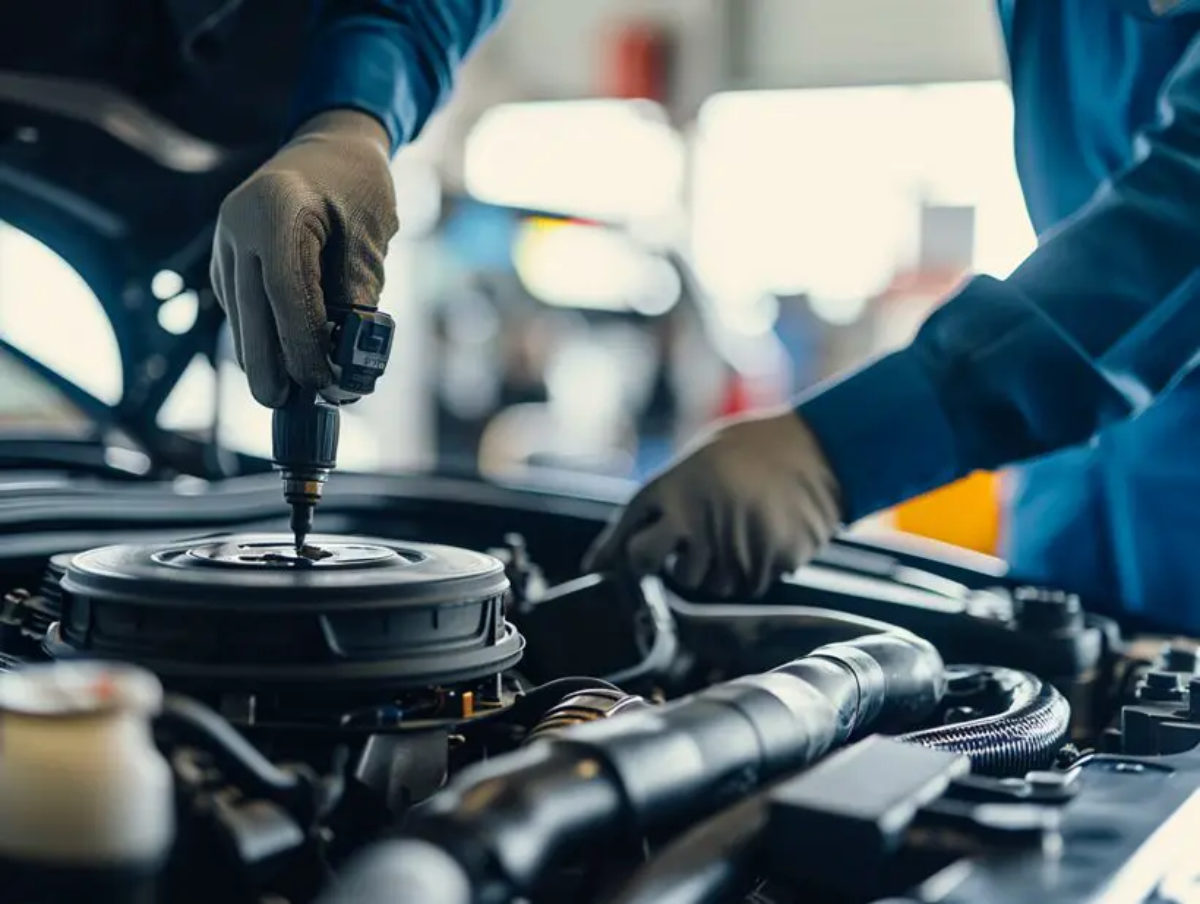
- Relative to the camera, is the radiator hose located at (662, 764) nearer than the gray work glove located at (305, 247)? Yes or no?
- yes
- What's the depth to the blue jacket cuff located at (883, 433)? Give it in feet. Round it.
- roughly 5 feet
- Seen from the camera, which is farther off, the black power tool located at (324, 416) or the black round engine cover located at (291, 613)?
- the black power tool
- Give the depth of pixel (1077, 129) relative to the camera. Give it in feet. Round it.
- roughly 6 feet
